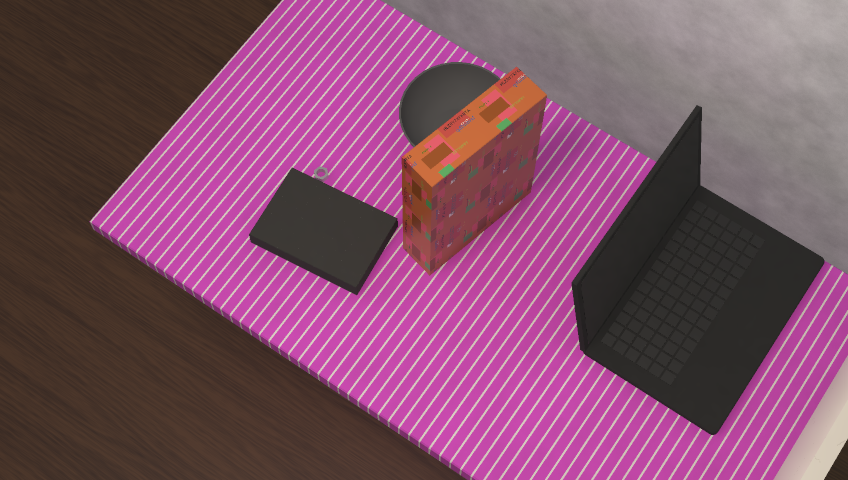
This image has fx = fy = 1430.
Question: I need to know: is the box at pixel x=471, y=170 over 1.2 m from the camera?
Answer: Yes

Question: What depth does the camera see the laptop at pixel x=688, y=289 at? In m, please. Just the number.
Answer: 2.00

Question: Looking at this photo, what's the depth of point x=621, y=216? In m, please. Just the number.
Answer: 1.84

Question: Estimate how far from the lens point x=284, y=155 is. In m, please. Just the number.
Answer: 2.09

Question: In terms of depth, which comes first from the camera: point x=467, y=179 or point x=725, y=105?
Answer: point x=467, y=179

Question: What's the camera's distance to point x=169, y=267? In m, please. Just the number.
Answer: 2.02

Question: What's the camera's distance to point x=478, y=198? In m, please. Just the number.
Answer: 1.92

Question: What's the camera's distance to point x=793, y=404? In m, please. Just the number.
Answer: 1.94

